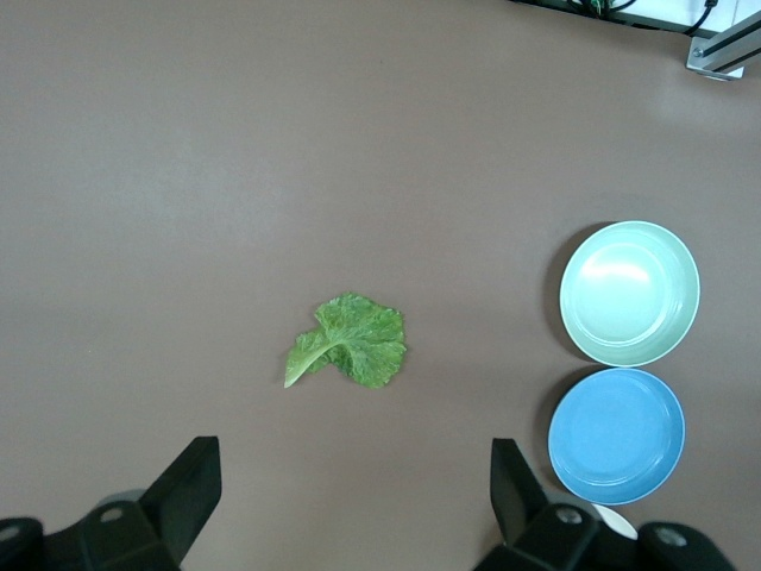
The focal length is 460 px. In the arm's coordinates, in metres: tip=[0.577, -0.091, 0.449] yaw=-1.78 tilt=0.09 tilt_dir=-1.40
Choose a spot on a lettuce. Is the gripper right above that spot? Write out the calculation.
Lettuce: pixel (358, 338)
Where the gripper would land: (350, 319)
Offset right in the picture ≈ 0.010 m
Offset up in the picture ≈ -0.026 m
Picture right, in the arm's axes = (cos(yaw), sin(yaw)) = (cos(-1.78), sin(-1.78)) = (-0.208, -0.978)
Picture up, in the arm's axes = (-sin(yaw), cos(yaw)) = (0.978, -0.208)
Move = offset right × picture right + offset up × picture up = 0.010 × (-0.208, -0.978) + (-0.026) × (0.978, -0.208) = (-0.028, -0.004) m
Target = tip + move = (0.577, -0.091) + (-0.028, -0.004) = (0.549, -0.095) m
Length of the move = √((-0.028)² + (-0.004)²) = 0.028 m
Lined up (within 0.02 m)? 0.028 ≥ 0.02, so no
